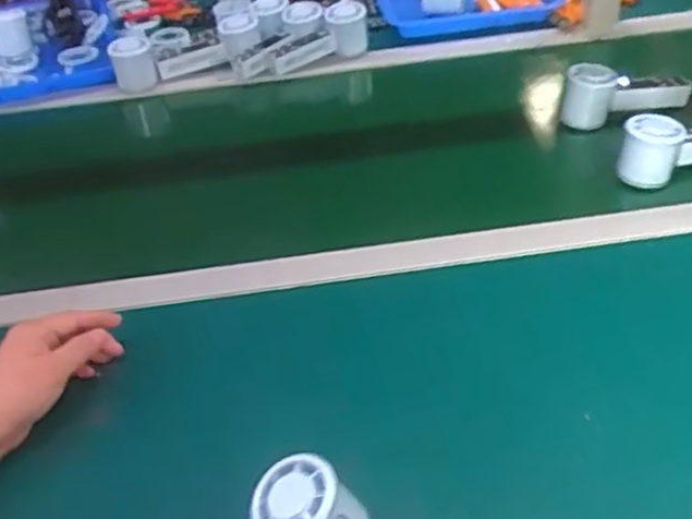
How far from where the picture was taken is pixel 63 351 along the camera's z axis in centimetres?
59.6

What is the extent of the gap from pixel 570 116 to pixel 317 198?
0.307 metres

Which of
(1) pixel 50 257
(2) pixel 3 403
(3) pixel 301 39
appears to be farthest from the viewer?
(3) pixel 301 39

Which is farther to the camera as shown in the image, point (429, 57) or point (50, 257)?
point (429, 57)

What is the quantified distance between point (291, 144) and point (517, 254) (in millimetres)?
297

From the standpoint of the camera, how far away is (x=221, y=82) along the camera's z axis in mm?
1037

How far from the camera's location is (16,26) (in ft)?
3.544

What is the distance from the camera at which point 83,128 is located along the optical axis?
104.1 centimetres

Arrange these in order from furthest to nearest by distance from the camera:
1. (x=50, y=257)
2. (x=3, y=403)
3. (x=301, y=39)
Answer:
1. (x=301, y=39)
2. (x=50, y=257)
3. (x=3, y=403)

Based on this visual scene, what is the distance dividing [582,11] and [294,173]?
1.671ft

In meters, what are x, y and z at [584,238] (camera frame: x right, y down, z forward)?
(0.229, -0.020, 0.744)

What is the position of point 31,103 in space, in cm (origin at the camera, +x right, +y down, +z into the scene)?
(-41.1, -20.4, 100.9)

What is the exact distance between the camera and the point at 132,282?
729 mm

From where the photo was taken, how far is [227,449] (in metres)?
0.586

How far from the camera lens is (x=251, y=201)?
87.8 centimetres

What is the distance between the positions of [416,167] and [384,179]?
0.041 metres

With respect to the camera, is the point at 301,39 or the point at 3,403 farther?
the point at 301,39

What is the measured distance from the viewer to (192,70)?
3.359 ft

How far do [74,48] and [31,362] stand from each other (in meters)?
0.665

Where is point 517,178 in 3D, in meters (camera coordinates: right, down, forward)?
(0.192, -0.091, 0.868)

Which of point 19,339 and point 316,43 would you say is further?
point 316,43

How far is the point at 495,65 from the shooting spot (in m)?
1.088

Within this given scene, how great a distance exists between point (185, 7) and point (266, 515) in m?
0.874
